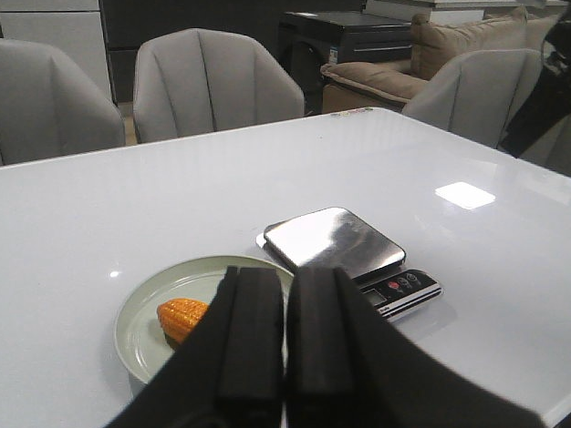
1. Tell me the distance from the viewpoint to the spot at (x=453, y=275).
The depth of the spot at (x=453, y=275) is 571 millimeters.
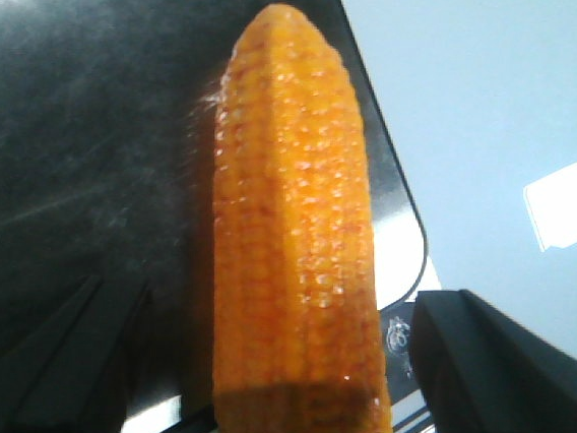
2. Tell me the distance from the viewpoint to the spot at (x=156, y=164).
The depth of the spot at (x=156, y=164) is 147 millimeters.
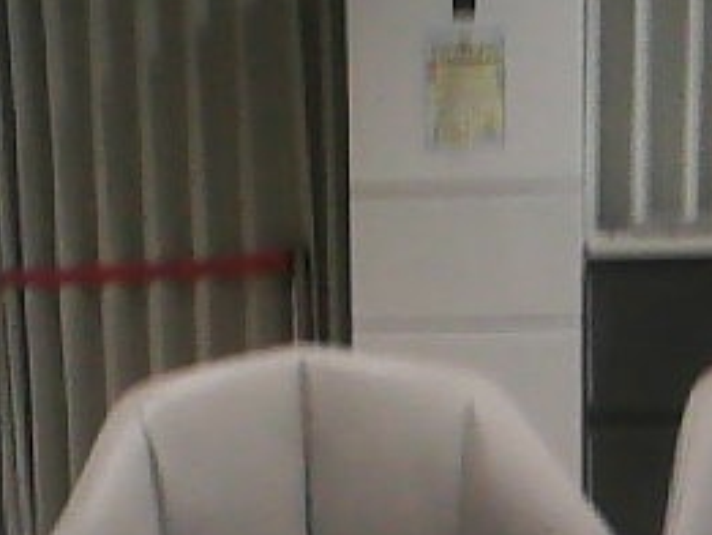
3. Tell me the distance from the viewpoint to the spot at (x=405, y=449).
The depth of the spot at (x=405, y=449) is 1164 millimeters.
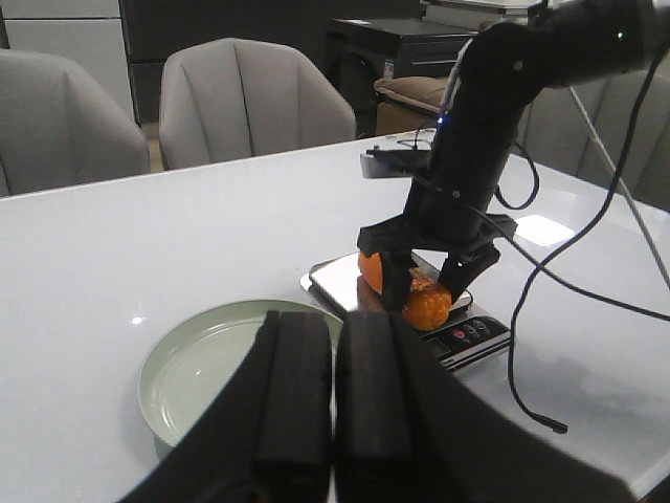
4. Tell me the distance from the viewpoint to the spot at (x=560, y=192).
The depth of the spot at (x=560, y=192) is 900 millimeters.
